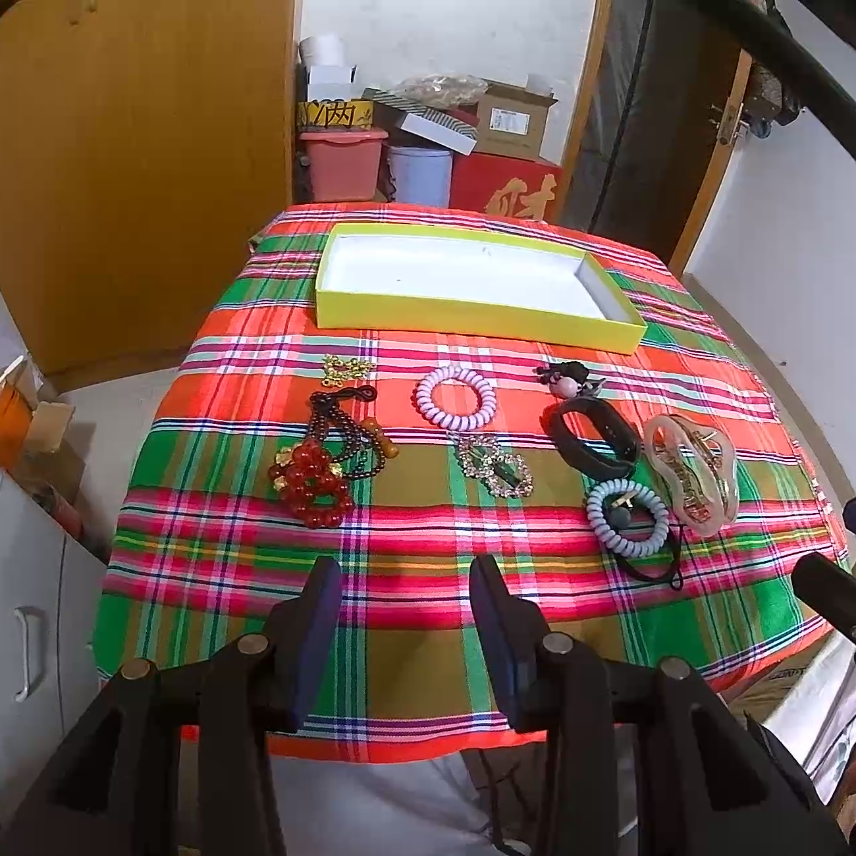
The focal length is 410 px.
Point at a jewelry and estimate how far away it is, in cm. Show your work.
Pixel: (451, 373)
Edge pixels: (415, 390), (495, 406)
Size in the image = √((495 - 415)² + (406 - 390)²) = 82 px
True size ≈ 5.2 cm
Depth = focal length · true size / size in the image = 410 · 5.2 / 82 = 26.0 cm
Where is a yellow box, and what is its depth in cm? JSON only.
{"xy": [359, 301], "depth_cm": 27.7}
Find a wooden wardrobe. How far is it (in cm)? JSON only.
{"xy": [180, 149], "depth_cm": 51.4}
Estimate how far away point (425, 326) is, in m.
0.299
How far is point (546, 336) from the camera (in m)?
0.307
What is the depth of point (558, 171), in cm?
104.3
